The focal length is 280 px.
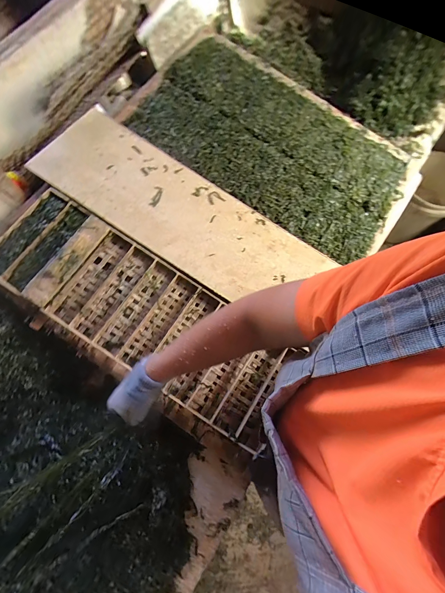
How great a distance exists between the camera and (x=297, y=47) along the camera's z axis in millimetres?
915

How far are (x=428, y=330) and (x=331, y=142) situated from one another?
0.81m

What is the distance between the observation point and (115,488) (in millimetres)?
534

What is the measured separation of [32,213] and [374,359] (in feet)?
2.38

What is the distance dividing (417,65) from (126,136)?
3.284 ft

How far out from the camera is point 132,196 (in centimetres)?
65.8

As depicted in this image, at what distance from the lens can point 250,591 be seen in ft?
3.50

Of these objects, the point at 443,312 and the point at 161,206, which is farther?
the point at 161,206

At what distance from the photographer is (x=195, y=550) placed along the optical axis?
0.56m

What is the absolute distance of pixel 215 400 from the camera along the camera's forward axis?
0.61 metres

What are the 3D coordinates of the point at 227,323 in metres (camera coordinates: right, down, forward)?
(0.006, 0.035, 0.362)

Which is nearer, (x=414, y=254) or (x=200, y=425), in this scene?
(x=414, y=254)

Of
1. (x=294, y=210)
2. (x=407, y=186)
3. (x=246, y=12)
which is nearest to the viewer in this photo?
(x=294, y=210)

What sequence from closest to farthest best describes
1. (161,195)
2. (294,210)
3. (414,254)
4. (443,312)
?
1. (443,312)
2. (414,254)
3. (161,195)
4. (294,210)

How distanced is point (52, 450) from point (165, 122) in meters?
0.79

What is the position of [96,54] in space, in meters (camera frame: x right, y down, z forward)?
(-0.318, -0.612, 0.696)

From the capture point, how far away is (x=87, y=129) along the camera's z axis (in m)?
0.68

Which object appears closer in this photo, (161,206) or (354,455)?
(354,455)

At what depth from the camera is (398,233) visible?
1.35m

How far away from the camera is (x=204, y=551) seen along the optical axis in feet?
1.82

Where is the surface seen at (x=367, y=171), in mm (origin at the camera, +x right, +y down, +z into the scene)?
(419, -362, 798)

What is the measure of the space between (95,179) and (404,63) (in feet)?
3.42

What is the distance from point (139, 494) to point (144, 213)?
59.9 centimetres
